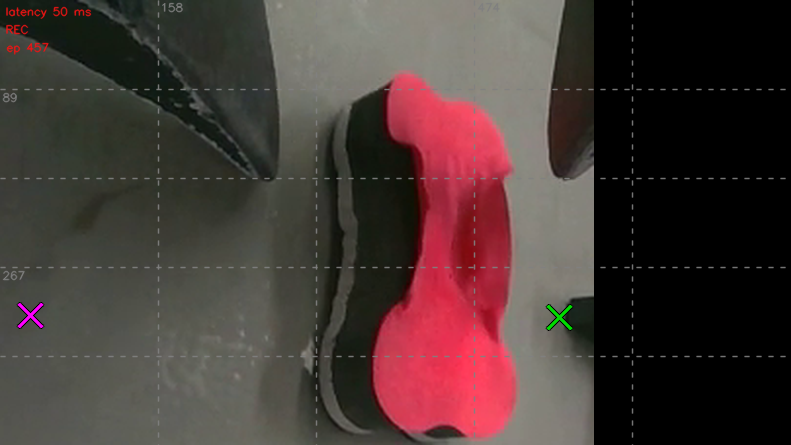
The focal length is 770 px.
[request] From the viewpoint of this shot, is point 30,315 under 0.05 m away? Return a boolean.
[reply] False
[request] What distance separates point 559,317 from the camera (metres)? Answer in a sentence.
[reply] The distance between the camera and point 559,317 comes out to 0.197 m.
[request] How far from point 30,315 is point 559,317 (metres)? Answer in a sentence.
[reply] From point 559,317 to point 30,315 it is 0.133 m.
